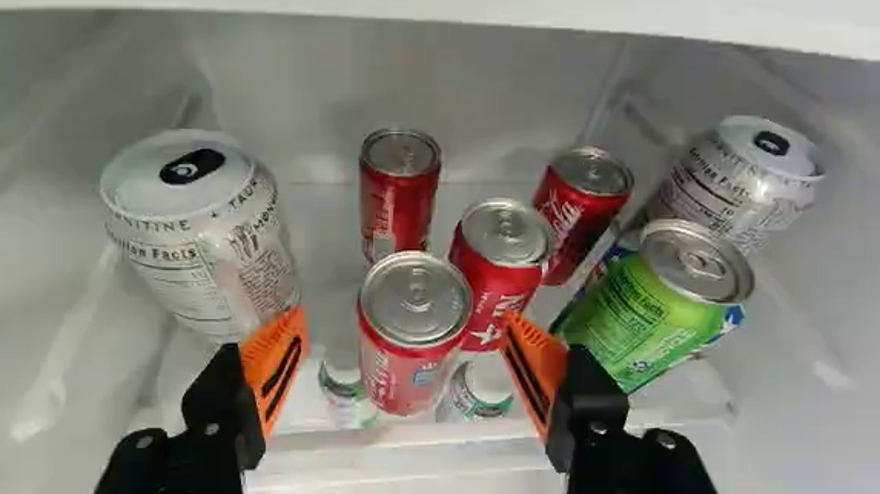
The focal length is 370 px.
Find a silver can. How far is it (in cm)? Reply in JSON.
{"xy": [748, 177], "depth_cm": 17.8}
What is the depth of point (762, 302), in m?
0.225
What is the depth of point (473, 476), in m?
0.540
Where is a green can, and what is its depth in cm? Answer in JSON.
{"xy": [656, 307], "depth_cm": 17.4}
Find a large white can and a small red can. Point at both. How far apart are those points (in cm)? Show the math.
Large white can: pixel (195, 220), depth: about 13.5 cm
Small red can: pixel (584, 189), depth: about 24.0 cm
Difference across the image: about 19.7 cm
Depth difference = 24.0 - 13.5 = 10.5 cm
Total distance = sqrt(difference across the image^2 + depth difference^2) = sqrt(19.7^2 + 10.5^2) = 22.3 cm
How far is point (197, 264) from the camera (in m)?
0.144
